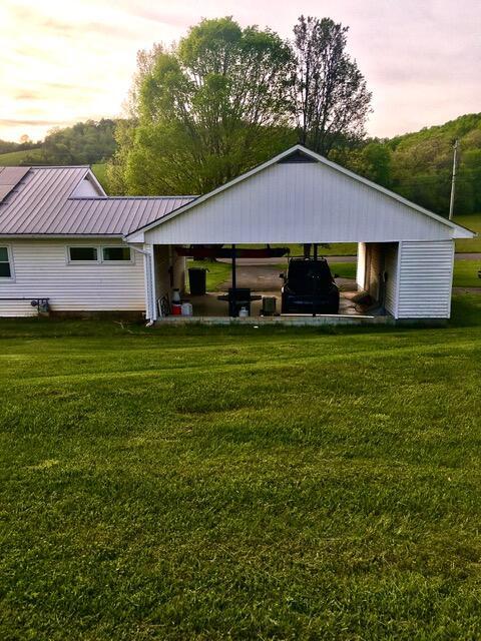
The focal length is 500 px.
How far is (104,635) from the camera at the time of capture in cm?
296

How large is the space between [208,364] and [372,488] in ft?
15.0

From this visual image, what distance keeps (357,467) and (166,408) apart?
2.55 m

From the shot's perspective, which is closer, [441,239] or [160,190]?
[441,239]

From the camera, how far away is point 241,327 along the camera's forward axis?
13695mm

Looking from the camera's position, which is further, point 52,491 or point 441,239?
point 441,239

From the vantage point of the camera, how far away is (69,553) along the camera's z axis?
3639 millimetres

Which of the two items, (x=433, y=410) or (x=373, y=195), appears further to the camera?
(x=373, y=195)

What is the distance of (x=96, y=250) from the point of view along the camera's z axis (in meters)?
14.8

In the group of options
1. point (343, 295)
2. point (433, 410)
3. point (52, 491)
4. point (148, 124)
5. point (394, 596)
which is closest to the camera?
point (394, 596)

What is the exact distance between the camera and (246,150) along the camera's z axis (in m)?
29.2

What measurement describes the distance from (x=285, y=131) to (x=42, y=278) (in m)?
20.8

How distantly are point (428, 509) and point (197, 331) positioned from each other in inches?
379

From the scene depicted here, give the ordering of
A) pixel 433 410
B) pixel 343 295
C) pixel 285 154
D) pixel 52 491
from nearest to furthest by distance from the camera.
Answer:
pixel 52 491, pixel 433 410, pixel 285 154, pixel 343 295

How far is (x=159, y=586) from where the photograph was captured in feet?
10.9

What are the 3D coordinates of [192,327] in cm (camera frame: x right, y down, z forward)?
(-133, 18, 1388)

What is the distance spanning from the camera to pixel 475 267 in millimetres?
26984

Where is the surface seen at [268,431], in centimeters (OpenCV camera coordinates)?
(31, 125, 559)

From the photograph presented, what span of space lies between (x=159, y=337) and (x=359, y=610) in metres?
9.87

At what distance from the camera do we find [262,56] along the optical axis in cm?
2878

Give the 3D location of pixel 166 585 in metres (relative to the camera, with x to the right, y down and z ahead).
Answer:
(-0.50, 1.78, 3.34)

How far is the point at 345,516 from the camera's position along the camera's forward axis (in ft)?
13.3

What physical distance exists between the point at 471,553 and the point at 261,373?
4383mm
